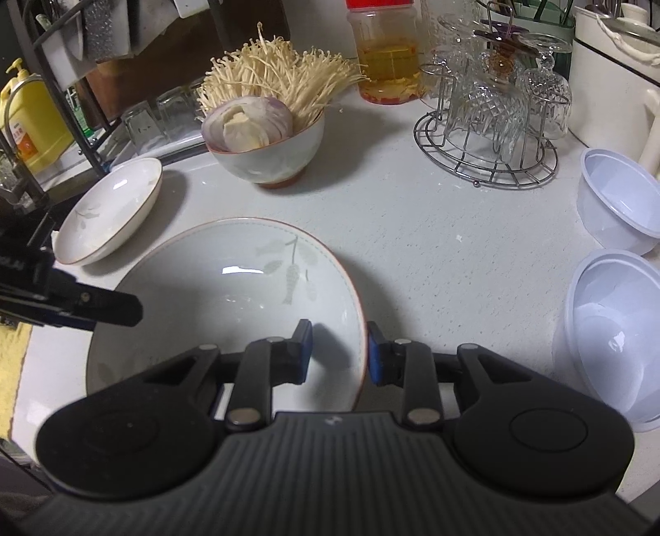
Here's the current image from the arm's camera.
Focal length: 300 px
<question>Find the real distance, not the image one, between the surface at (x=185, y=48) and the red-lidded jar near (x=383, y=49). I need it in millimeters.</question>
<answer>282 mm</answer>
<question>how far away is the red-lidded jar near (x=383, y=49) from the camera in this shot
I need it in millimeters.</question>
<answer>339 mm</answer>
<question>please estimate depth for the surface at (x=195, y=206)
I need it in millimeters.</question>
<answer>309 mm</answer>
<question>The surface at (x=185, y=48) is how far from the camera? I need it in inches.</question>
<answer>13.1 in</answer>
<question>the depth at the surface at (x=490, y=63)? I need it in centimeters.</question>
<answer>19.0 cm</answer>
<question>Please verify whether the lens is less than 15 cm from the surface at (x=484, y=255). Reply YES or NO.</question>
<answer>NO</answer>
